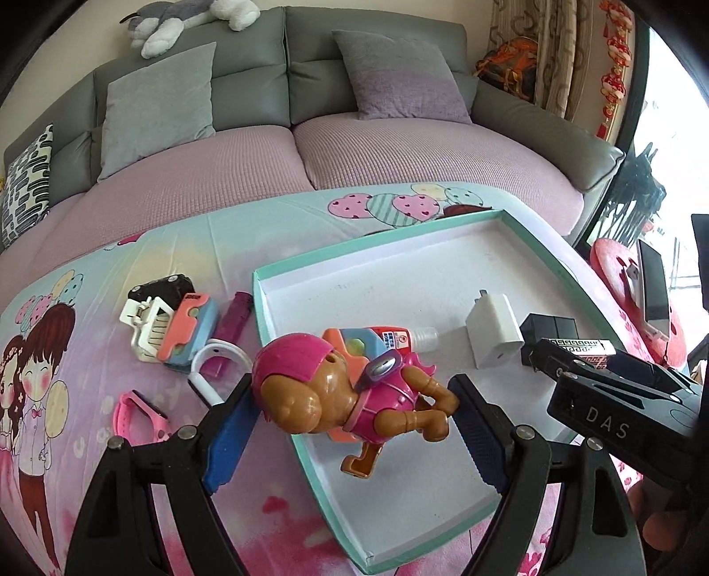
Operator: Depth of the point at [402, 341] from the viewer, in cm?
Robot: 18.4 cm
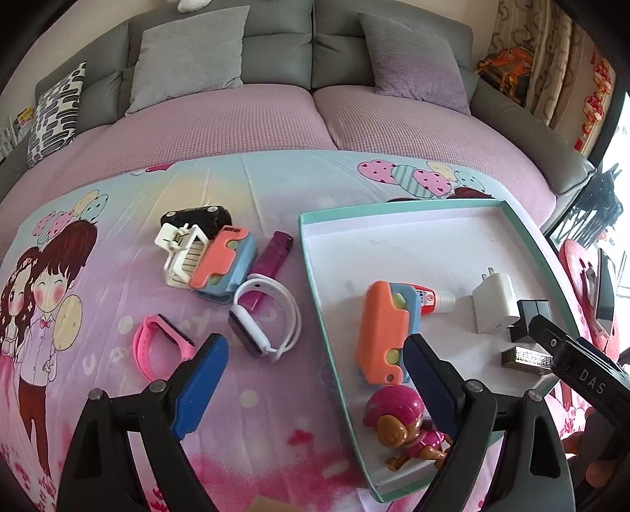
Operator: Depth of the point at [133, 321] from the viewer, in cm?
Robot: 16.9 cm
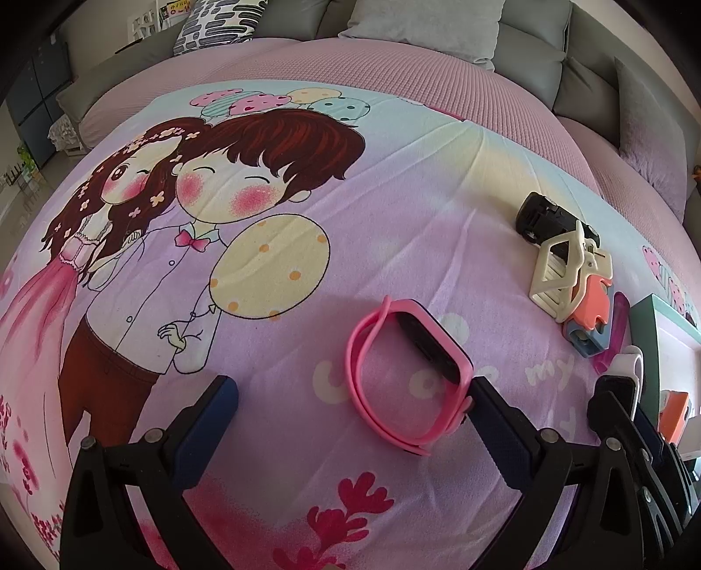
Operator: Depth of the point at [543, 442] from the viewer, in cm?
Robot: 5.9 cm
